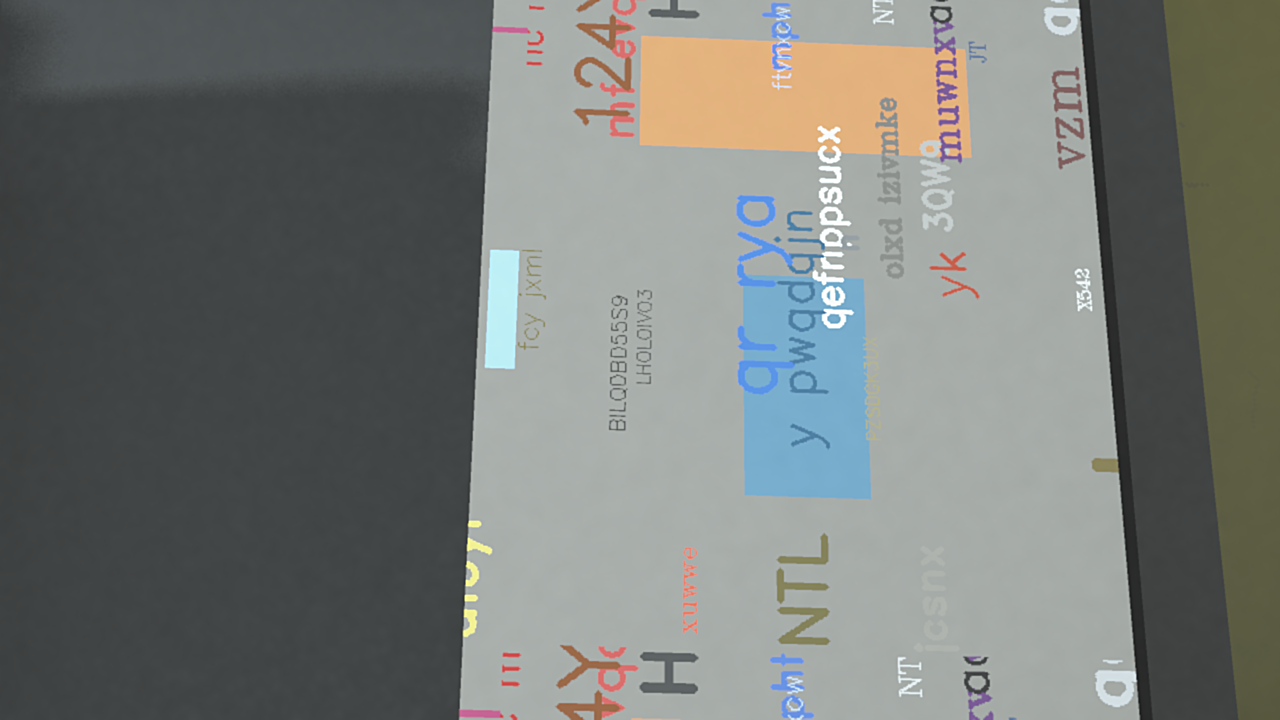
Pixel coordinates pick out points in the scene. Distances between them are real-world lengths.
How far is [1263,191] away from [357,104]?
182 millimetres

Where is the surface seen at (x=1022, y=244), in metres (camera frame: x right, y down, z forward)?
(0.038, -0.012, 0.203)

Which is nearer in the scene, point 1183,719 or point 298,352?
point 1183,719

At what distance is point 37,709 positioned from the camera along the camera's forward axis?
14.20 inches

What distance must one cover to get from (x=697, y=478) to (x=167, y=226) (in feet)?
0.761

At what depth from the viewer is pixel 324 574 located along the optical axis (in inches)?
14.61

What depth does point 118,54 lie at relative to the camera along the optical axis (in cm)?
41.4

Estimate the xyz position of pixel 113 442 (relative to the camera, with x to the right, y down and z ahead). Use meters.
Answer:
(-0.098, 0.015, 0.381)

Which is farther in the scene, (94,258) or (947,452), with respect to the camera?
(94,258)

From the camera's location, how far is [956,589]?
0.619 feet

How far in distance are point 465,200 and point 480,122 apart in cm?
1.8

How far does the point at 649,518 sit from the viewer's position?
7.47 inches

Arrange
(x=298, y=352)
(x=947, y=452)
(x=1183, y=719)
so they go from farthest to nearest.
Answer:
1. (x=298, y=352)
2. (x=1183, y=719)
3. (x=947, y=452)

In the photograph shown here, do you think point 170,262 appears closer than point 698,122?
No

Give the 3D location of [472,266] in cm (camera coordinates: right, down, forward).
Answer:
(-3.3, -1.8, 39.6)

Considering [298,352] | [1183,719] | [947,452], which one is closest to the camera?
[947,452]

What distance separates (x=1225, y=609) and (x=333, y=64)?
21.1 centimetres

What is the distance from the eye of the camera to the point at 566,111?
0.677 ft

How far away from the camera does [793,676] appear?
18.5cm

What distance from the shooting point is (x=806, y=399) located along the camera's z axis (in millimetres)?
195

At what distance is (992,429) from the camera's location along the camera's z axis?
19.5cm

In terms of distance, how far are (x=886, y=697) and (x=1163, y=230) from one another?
0.516 ft

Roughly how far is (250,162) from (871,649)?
9.78 inches
